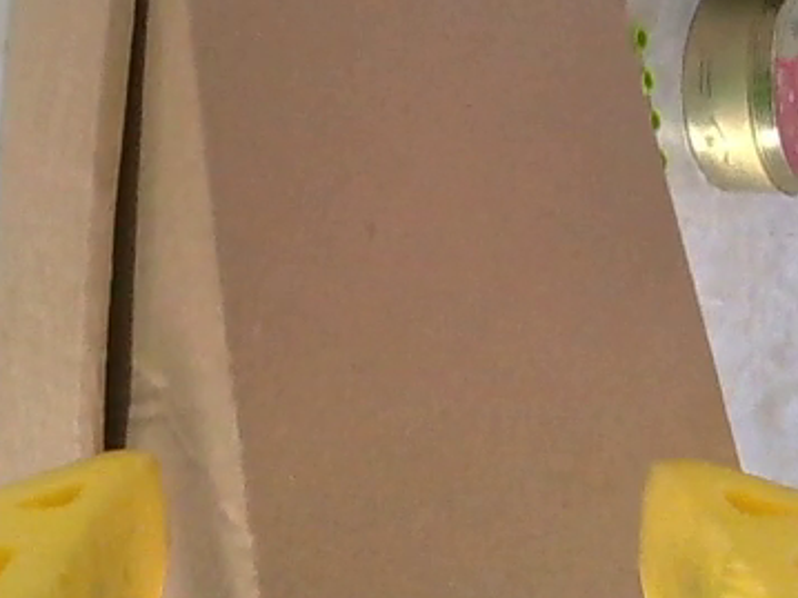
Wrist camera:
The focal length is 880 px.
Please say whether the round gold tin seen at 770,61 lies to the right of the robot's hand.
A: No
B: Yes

B

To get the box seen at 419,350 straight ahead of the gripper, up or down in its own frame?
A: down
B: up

A

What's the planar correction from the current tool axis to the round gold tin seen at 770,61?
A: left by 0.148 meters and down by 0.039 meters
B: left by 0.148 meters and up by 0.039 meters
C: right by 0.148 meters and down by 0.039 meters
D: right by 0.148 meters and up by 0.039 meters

C

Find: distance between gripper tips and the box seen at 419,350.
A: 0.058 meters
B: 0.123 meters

A

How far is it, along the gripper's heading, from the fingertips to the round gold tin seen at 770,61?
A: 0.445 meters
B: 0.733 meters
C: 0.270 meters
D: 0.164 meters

C

